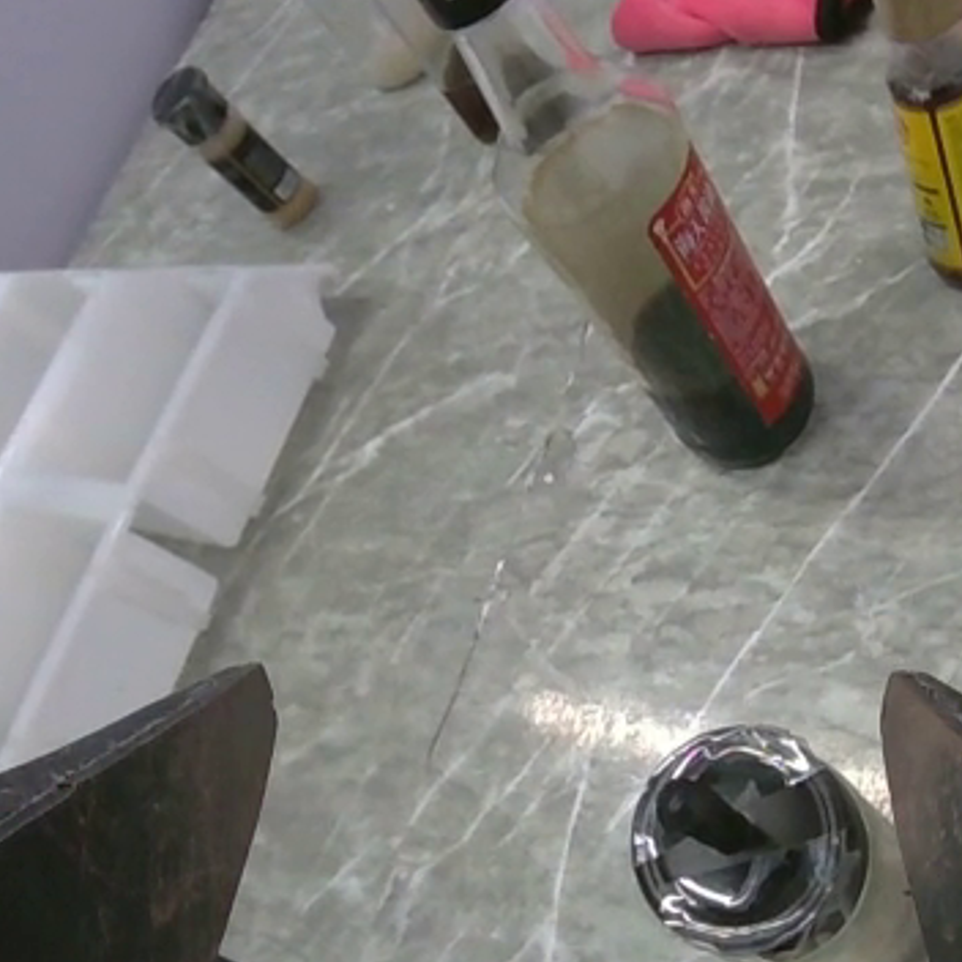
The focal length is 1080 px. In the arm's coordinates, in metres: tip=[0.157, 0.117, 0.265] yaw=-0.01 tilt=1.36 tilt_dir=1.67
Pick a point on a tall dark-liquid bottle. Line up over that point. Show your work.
Tall dark-liquid bottle: at (602, 181)
Spot straight below the gripper: (950, 933)
Error right in the picture ≈ -0.046 m
Error up in the picture ≈ 0.205 m
Picture right, in the arm's axes = (cos(yaw), sin(yaw)) = (cos(-0.01), sin(-0.01)) = (1.000, -0.010)
Picture up, in the arm's axes = (-sin(yaw), cos(yaw)) = (0.010, 1.000)
Move = error right × picture right + error up × picture up = -0.046 × (1.000, -0.010) + 0.205 × (0.010, 1.000) = (-0.044, 0.205) m
Goal = tip + move = (0.157, 0.117) + (-0.044, 0.205) = (0.113, 0.322) m
Distance to move = √((-0.044)² + 0.205²) = 0.210 m
Lined up before moving (within 0.02 m)? 0.210 ≥ 0.02, so no
